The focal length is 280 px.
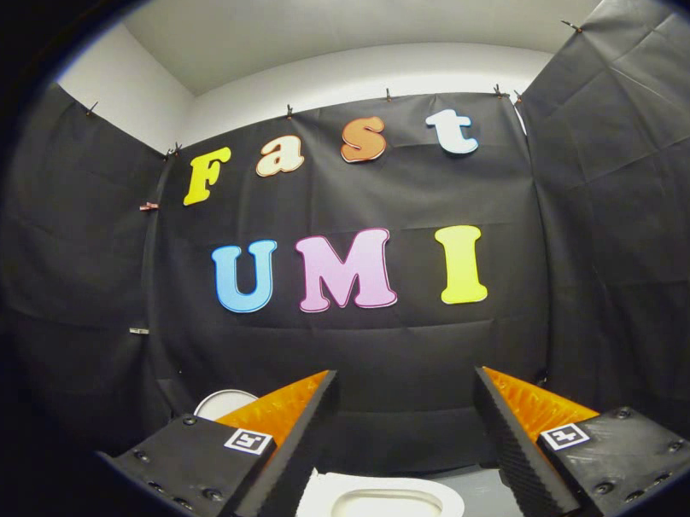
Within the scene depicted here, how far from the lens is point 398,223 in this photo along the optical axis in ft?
3.13

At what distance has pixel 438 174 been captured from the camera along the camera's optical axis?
0.97 meters

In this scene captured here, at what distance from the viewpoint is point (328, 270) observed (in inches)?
38.74

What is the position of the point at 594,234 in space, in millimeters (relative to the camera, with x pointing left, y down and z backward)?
(-692, -81, -553)

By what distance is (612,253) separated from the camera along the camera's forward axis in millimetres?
484

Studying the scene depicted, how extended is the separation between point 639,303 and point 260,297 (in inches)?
48.05

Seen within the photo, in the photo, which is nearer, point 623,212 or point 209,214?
point 623,212

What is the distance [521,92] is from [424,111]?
64.3cm

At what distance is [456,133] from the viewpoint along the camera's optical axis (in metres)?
1.01

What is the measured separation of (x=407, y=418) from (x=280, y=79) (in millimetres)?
2327

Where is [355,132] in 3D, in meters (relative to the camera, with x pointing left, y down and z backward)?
(-0.021, -0.653, -1.156)

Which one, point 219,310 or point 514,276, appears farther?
point 219,310

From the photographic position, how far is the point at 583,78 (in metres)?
0.45

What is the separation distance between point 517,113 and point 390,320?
3.820 ft

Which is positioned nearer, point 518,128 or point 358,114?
point 518,128

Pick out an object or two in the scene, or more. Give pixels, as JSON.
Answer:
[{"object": "white toilet", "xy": [378, 508]}]

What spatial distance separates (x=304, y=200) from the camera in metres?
1.11

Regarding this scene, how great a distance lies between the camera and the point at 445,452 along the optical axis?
744mm
